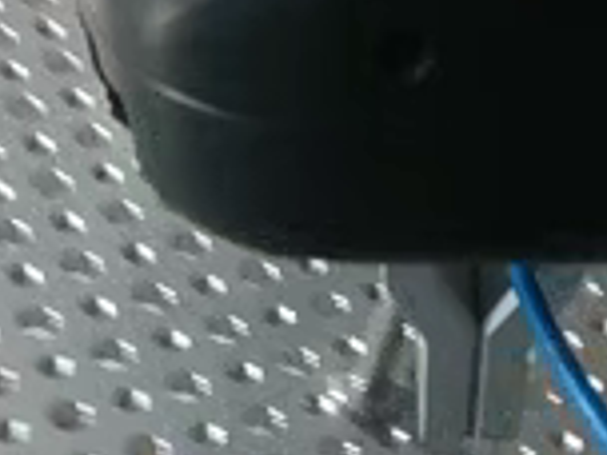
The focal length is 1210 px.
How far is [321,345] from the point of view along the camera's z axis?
305mm

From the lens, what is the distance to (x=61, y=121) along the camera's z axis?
13.42 inches

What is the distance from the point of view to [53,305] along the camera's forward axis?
302 mm

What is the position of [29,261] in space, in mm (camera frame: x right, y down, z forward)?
(-68, 9, 309)

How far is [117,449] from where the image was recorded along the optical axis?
0.915 ft

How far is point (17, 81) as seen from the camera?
1.142ft

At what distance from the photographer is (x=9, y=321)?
29.7 cm

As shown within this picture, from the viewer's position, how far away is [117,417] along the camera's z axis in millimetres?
284

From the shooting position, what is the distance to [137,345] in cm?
29.8

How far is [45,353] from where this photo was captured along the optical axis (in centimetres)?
29.3
